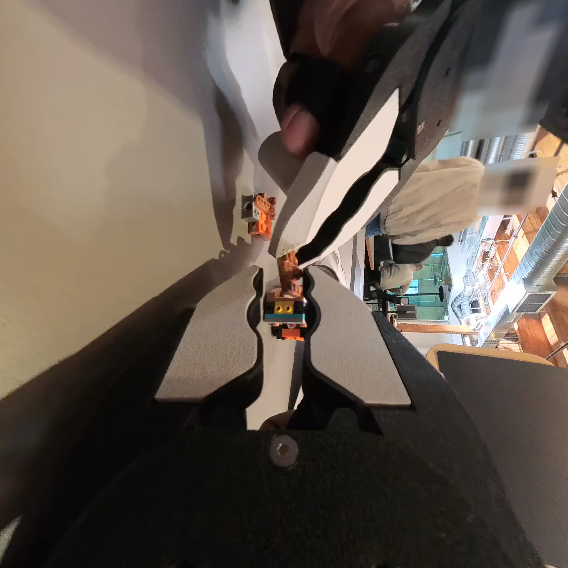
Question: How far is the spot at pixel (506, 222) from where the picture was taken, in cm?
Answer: 498.2 centimeters.

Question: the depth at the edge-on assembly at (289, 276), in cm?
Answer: 13.4 centimeters.

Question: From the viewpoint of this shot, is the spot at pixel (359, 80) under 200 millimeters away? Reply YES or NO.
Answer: YES.

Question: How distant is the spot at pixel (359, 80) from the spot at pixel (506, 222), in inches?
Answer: 269.0 inches.

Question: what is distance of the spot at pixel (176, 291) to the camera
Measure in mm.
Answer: 114 millimeters.

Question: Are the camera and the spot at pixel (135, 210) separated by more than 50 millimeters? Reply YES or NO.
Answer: YES.

